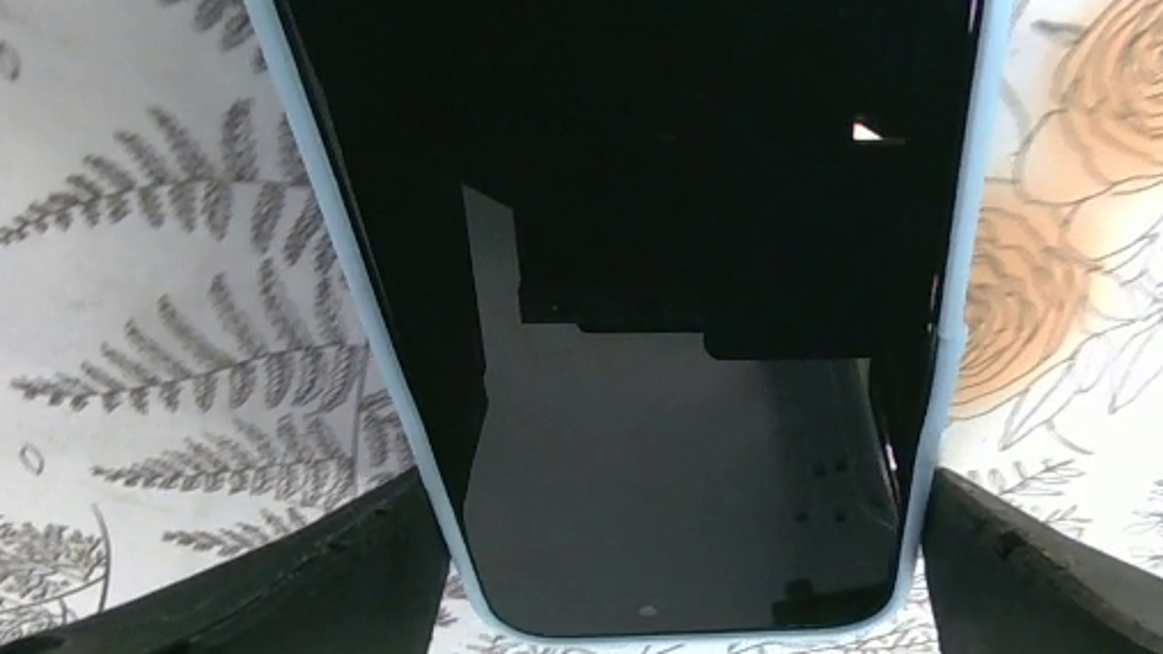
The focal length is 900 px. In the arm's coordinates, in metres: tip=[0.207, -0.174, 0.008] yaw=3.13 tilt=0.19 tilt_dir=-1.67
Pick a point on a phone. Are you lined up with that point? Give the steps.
Phone: at (627, 72)
Going straight down, the gripper lands at: (682, 484)
Error right in the picture ≈ -0.006 m
Error up in the picture ≈ 0.073 m
Picture right, in the arm's axes = (cos(yaw), sin(yaw)) = (cos(3.13), sin(3.13)) = (-1.000, 0.012)
Picture up, in the arm's axes = (-sin(yaw), cos(yaw)) = (-0.012, -1.000)
Move = error right * picture right + error up * picture up = -0.006 * (-1.000, 0.012) + 0.073 * (-0.012, -1.000) = (0.005, -0.073) m
New position = tip + move = (0.207, -0.174) + (0.005, -0.073) = (0.212, -0.247) m
Length of the move = sqrt(0.005^2 + (-0.073)^2) = 0.073 m
Lined up (within 0.02 m)? 0.073 >= 0.02, so no
